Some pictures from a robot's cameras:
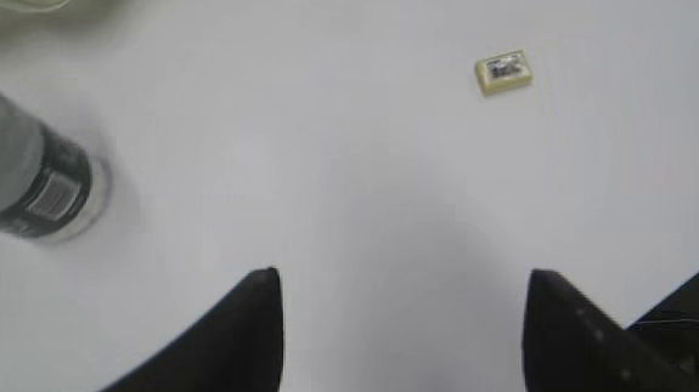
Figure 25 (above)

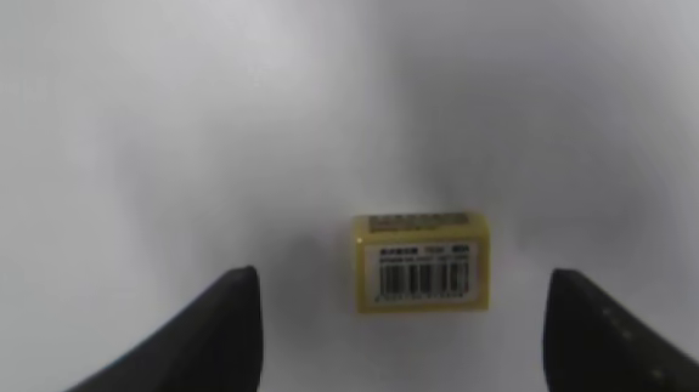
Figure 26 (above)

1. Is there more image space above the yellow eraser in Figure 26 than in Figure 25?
yes
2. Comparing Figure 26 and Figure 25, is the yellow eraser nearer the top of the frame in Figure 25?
yes
